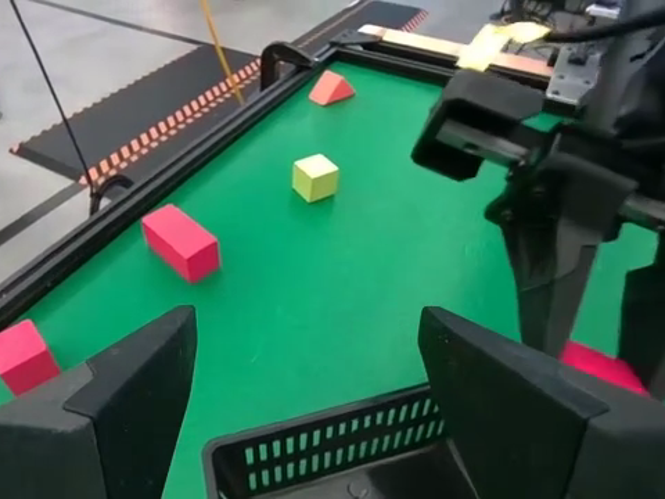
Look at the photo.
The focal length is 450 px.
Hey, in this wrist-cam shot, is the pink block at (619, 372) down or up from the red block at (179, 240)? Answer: down
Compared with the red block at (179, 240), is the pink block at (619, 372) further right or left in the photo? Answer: right
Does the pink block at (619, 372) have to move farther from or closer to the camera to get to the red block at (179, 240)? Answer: farther
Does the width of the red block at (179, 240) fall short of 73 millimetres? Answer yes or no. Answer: yes
